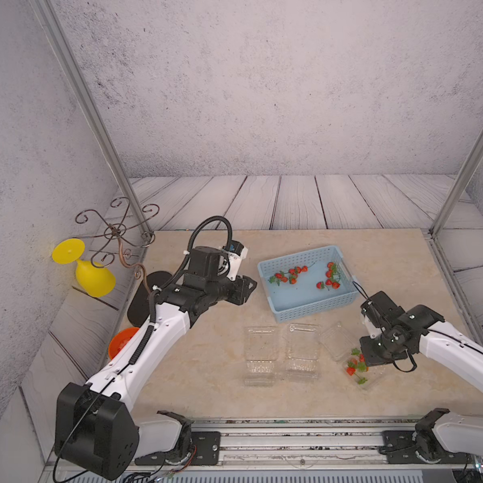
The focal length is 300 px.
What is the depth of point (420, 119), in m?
0.930
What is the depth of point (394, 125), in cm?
94.4
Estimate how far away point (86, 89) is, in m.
0.848
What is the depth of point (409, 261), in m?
1.143
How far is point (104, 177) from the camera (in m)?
0.984
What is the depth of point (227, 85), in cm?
85.8
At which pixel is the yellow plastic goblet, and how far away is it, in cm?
(94, 279), 78.9 cm
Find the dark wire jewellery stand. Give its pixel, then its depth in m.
(117, 229), 0.802 m
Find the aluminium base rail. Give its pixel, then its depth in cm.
(277, 440), 76.0 cm
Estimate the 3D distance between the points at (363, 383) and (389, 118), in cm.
78.3
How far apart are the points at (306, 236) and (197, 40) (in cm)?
72.9
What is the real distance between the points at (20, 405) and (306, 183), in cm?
98.6
